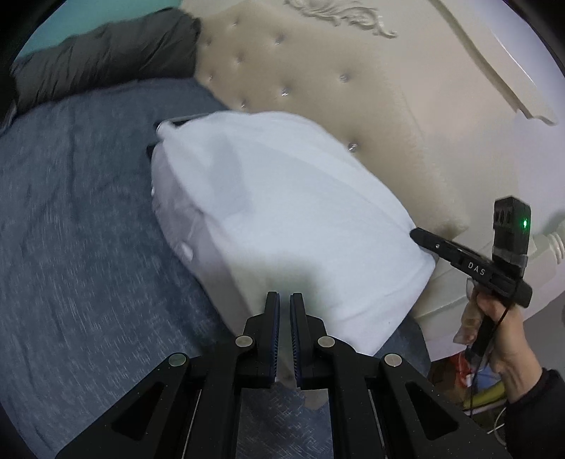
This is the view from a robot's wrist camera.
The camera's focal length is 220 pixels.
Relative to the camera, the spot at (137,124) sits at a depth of 0.36 meters.
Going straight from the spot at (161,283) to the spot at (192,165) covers 0.15 meters.
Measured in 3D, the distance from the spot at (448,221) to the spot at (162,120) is 0.63 meters.
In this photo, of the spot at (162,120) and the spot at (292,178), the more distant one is the spot at (162,120).
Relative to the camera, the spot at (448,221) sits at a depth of 0.30 meters.
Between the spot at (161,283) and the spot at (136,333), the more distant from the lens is the spot at (161,283).
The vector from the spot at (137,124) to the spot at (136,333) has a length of 0.44 meters.
